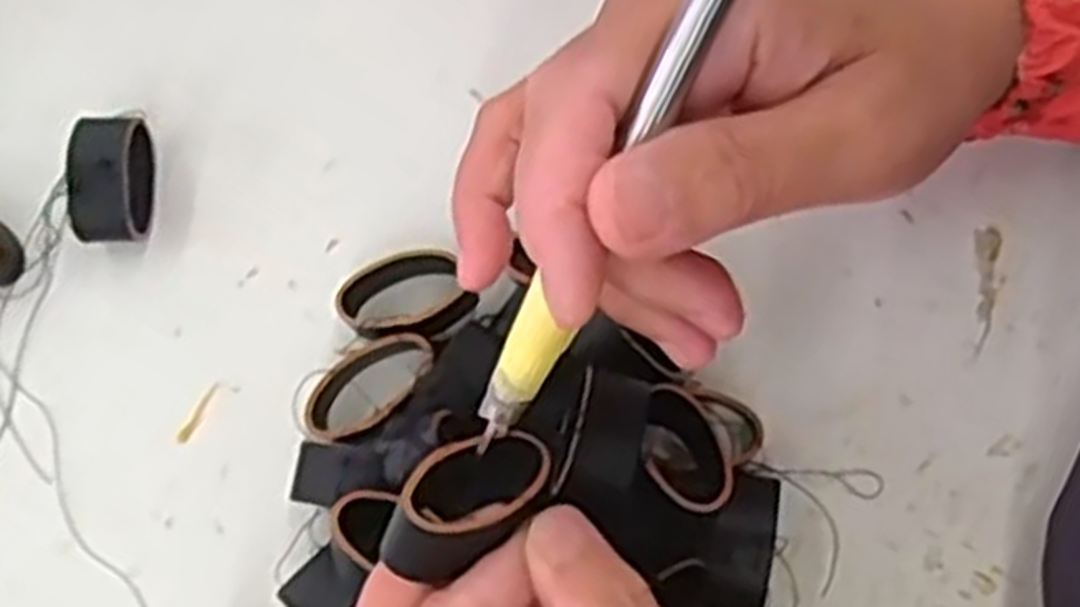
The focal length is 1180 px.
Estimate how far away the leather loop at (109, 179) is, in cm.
35.4
